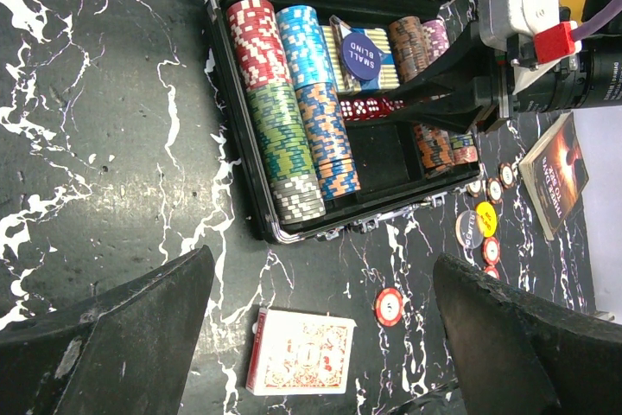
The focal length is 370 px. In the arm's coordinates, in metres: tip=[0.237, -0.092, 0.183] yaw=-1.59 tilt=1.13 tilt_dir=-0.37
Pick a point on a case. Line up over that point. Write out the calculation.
Case: pixel (400, 192)
Spot straight below the gripper: (190, 258)
Error right in the image ≈ 0.199 m
Error up in the image ≈ 0.070 m
Image right, in the arm's axes = (cos(yaw), sin(yaw)) = (cos(-1.59), sin(-1.59)) = (-0.019, -1.000)
Image up, in the arm's axes = (-sin(yaw), cos(yaw)) = (1.000, -0.019)
Move = error right · image right + error up · image up = 0.199 · (-0.019, -1.000) + 0.070 · (1.000, -0.019) = (0.066, -0.200) m
New position = tip + move = (0.237, -0.092) + (0.066, -0.200) = (0.303, -0.292) m
Length of the move = √(0.066² + (-0.200)²) = 0.211 m
Lined up before the move (within 0.02 m)? 0.211 ≥ 0.02, so no
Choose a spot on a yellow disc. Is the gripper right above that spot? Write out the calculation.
Yellow disc: pixel (486, 211)
Spot straight below the gripper: (190, 258)
Error right in the image ≈ 0.398 m
Error up in the image ≈ 0.069 m
Image right, in the arm's axes = (cos(yaw), sin(yaw)) = (cos(-1.59), sin(-1.59)) = (-0.019, -1.000)
Image up, in the arm's axes = (-sin(yaw), cos(yaw)) = (1.000, -0.019)
Move = error right · image right + error up · image up = 0.398 · (-0.019, -1.000) + 0.069 · (1.000, -0.019) = (0.061, -0.399) m
New position = tip + move = (0.237, -0.092) + (0.061, -0.399) = (0.298, -0.491) m
Length of the move = √(0.061² + (-0.399)²) = 0.404 m
Lined up (within 0.02 m)? 0.404 ≥ 0.02, so no
